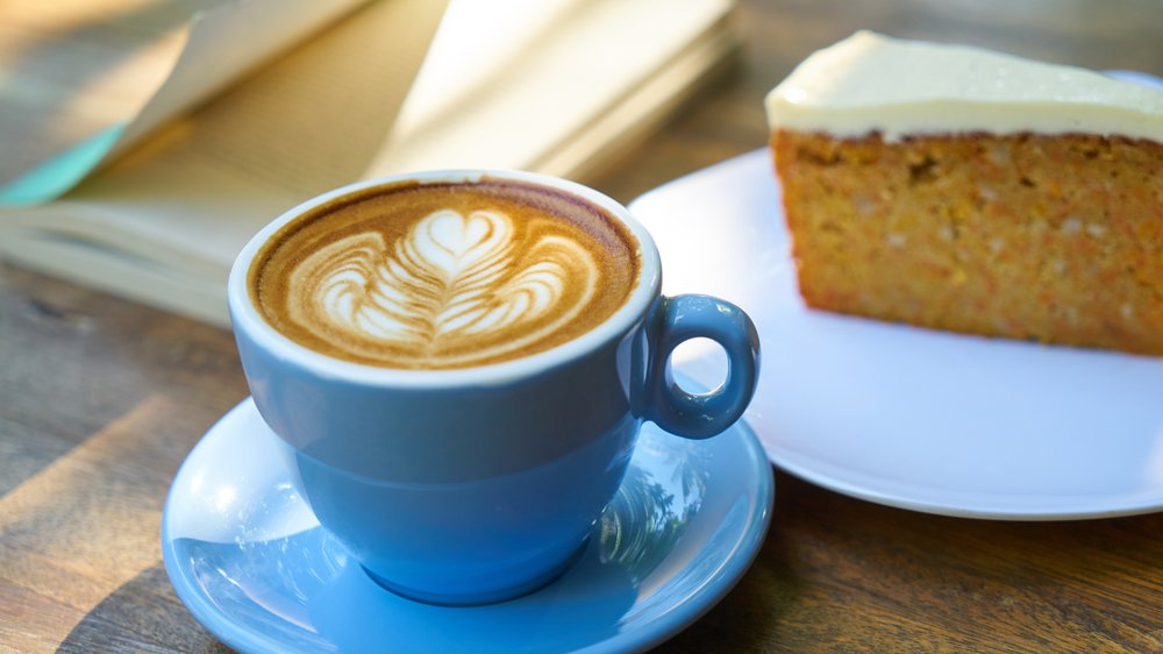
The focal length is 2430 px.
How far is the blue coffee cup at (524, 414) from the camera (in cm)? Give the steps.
Opposite edges: (243, 374), (758, 374)
True size ≈ 10.3 cm
Size in pixels = 758 - 243 = 515 px
Depth = focal length × true size / size in pixels = 2430 × 10.3 / 515 = 48.6 cm
